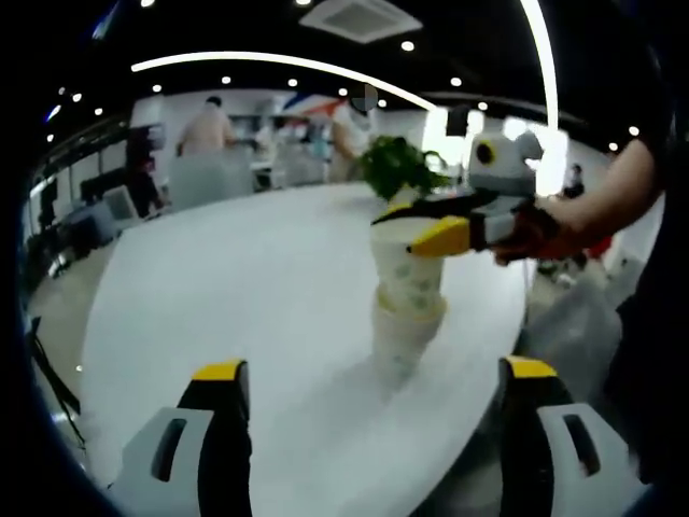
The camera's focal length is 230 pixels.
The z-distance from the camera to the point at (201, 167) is 0.806 m.
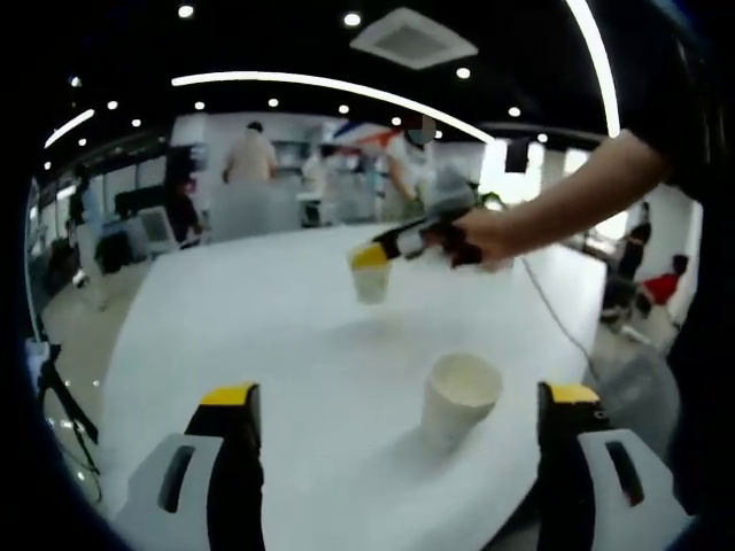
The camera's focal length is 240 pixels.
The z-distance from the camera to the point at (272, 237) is 1.003 m.
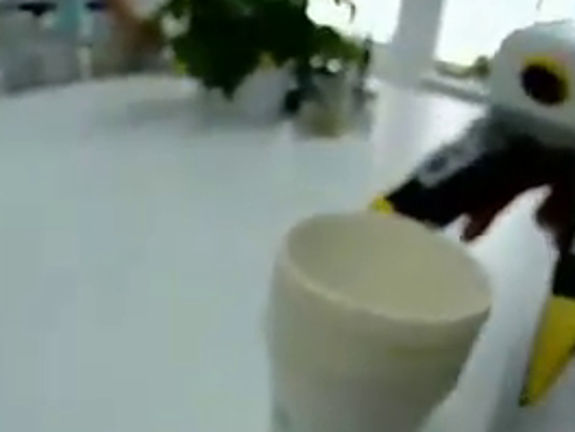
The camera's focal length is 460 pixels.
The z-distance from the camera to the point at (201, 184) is 0.520 m.
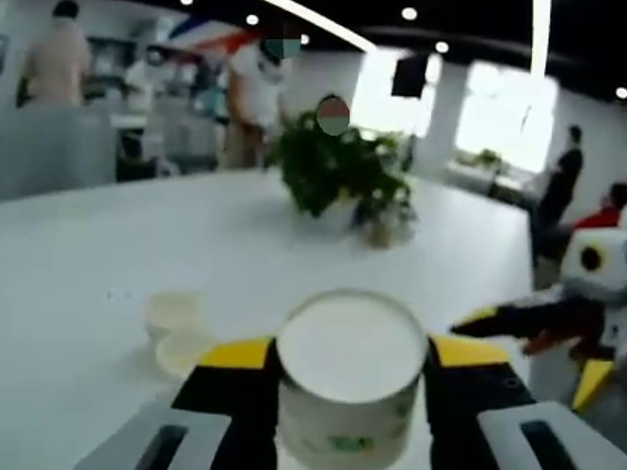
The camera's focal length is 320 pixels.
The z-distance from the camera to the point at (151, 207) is 0.816 m.
